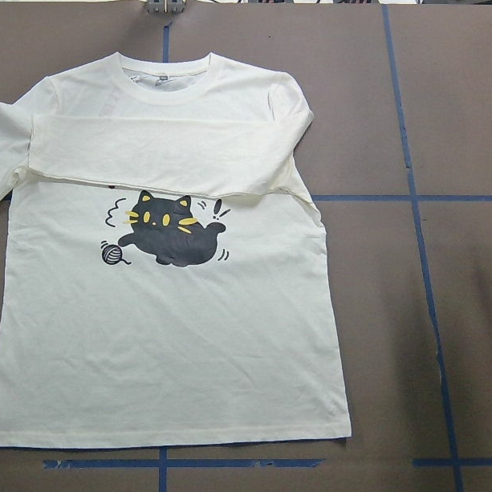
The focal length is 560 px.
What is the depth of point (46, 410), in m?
0.78
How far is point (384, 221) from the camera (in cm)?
88.9
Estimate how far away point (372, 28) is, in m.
1.02
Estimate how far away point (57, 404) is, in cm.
78.1
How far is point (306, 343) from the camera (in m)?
0.82
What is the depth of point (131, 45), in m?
1.01
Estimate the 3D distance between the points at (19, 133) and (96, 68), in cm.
18.3
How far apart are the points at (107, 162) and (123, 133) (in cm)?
5.9
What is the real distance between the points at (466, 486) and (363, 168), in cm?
49.5
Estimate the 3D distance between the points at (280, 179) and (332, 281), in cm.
18.3
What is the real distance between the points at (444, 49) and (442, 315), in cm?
50.6
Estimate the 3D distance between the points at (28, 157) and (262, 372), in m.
0.50
